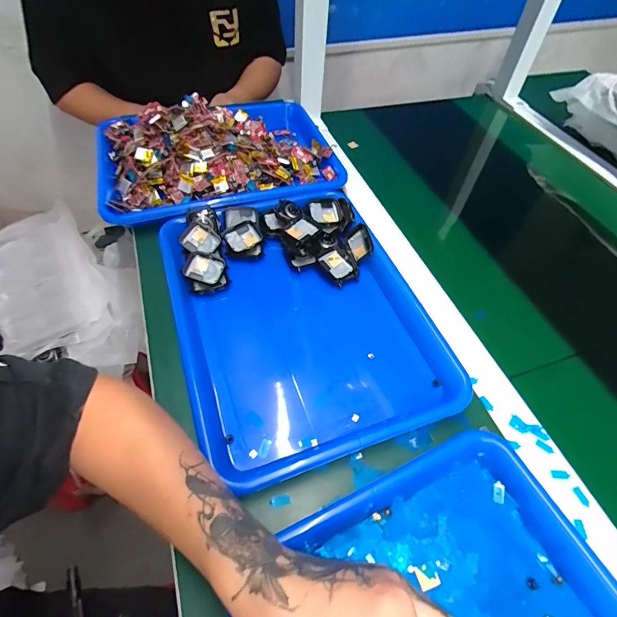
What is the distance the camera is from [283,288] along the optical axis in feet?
1.475

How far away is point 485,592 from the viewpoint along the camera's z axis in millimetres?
275

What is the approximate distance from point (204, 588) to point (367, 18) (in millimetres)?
1412

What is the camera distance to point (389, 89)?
1.351 meters

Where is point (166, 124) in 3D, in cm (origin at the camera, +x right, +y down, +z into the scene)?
(-20.3, -26.4, 53.9)

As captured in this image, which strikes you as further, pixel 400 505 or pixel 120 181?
pixel 120 181

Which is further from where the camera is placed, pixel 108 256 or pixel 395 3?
pixel 395 3

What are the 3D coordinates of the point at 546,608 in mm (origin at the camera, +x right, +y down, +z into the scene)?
(173, 218, 273)

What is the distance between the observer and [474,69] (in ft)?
4.418

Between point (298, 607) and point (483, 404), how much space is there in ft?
0.852

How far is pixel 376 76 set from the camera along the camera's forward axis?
1.276m

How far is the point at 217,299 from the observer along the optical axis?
435 mm

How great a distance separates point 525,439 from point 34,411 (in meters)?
0.408

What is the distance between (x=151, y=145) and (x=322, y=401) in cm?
42.9

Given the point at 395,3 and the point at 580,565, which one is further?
the point at 395,3

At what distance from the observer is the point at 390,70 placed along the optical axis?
4.179ft

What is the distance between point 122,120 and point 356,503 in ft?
1.987

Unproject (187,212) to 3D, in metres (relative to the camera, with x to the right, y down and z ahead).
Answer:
(-0.151, -0.120, 0.468)

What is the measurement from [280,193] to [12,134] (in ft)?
2.968

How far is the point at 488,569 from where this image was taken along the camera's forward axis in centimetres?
28.4

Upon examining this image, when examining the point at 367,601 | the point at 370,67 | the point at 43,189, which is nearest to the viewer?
the point at 367,601

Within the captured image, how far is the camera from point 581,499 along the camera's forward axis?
322 millimetres

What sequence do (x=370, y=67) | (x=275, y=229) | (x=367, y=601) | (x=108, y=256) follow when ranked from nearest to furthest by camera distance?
1. (x=367, y=601)
2. (x=275, y=229)
3. (x=108, y=256)
4. (x=370, y=67)
